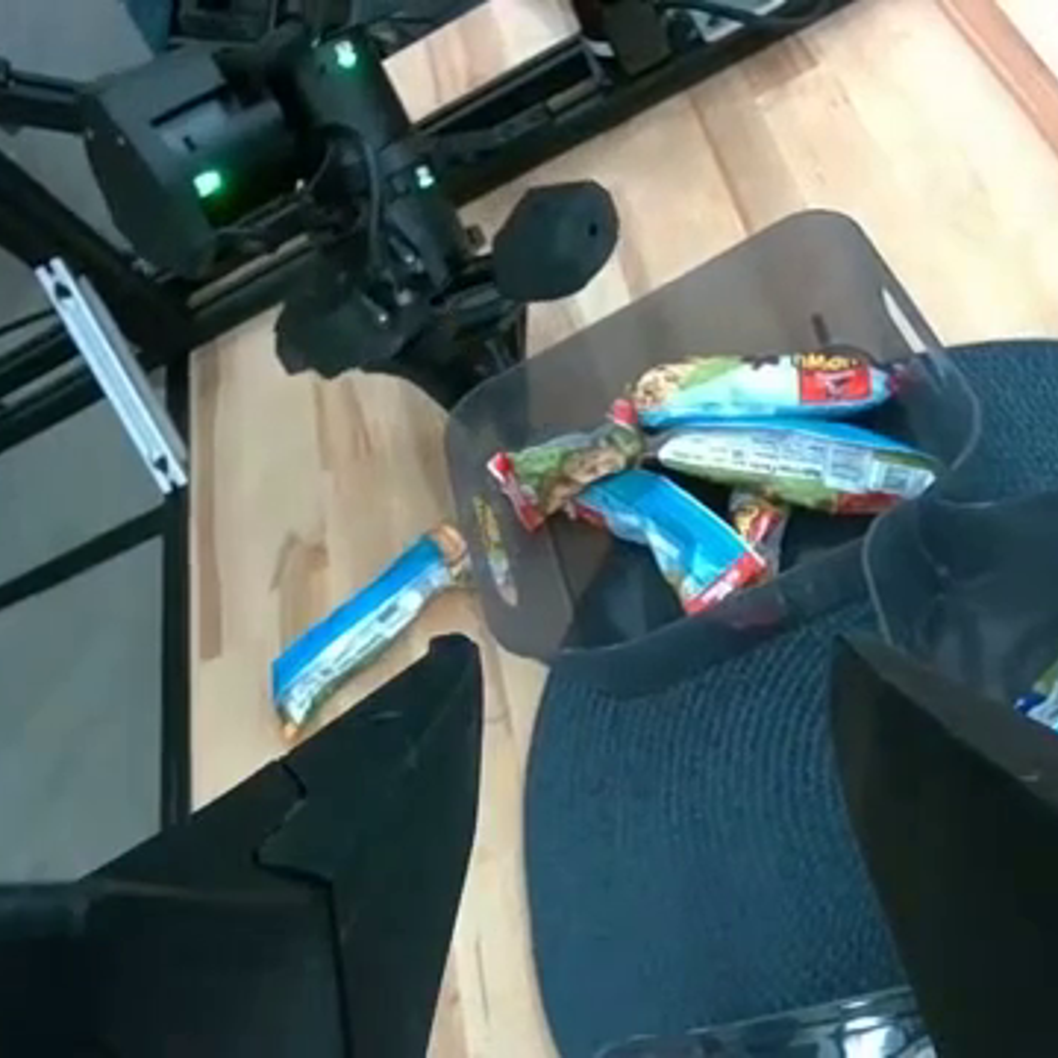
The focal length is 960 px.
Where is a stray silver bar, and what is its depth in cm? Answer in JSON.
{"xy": [92, 327], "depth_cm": 58.5}
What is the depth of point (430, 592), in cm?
47.4
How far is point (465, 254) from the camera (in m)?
0.44
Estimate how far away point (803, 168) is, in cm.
50.9
